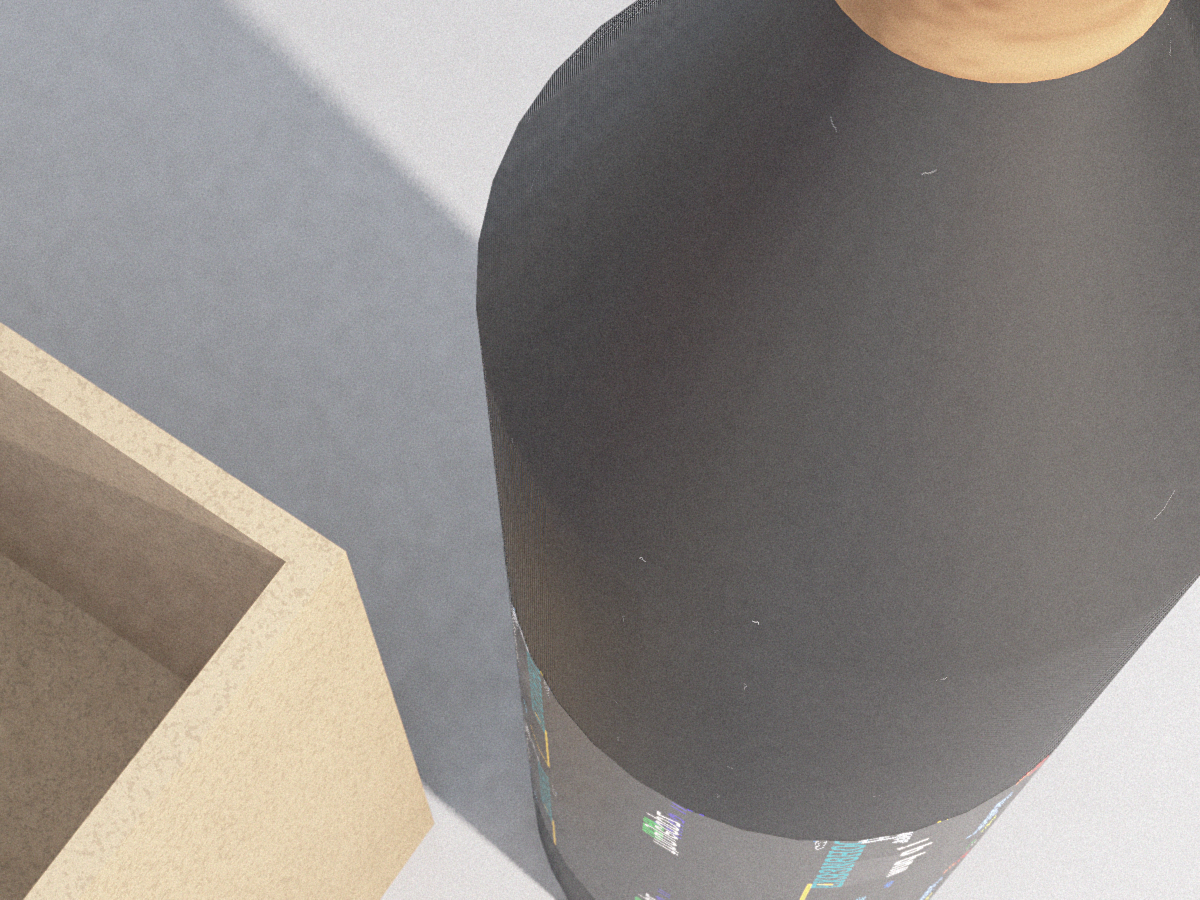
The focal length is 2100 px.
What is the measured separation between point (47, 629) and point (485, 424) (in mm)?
104

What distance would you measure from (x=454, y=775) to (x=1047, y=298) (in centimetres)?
28.1

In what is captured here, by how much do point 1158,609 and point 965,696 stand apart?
0.070ft

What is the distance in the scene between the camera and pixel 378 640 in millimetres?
450

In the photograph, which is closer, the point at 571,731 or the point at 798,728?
the point at 798,728

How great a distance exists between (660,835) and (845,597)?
112 mm

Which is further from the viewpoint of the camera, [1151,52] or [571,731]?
[571,731]

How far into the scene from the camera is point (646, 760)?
0.882 feet

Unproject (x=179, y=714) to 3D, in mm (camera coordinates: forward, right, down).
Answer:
(269, -54, 34)

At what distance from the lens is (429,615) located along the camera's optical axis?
452 mm

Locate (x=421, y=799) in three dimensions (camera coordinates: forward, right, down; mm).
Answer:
(410, -35, 68)

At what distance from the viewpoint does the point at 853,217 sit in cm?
17.4

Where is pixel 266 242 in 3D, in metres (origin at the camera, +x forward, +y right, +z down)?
(0.486, -0.077, -0.048)

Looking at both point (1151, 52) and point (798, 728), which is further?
point (798, 728)

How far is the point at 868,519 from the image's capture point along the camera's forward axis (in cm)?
19.4

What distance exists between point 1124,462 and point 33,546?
27.1 cm

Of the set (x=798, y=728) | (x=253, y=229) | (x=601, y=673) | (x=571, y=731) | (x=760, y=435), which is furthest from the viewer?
(x=253, y=229)

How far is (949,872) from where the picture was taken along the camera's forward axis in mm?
356

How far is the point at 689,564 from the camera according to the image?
20.4 cm

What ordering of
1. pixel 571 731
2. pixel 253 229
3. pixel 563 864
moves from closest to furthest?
pixel 571 731 < pixel 563 864 < pixel 253 229

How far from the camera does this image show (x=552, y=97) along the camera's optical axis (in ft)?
0.729

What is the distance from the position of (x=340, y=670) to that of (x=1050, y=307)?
0.512 ft

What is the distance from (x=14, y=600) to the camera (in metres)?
0.450
